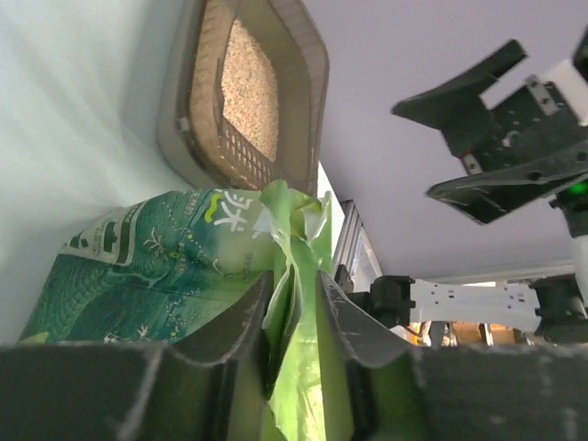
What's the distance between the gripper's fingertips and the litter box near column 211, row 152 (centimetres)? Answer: 23.9 centimetres
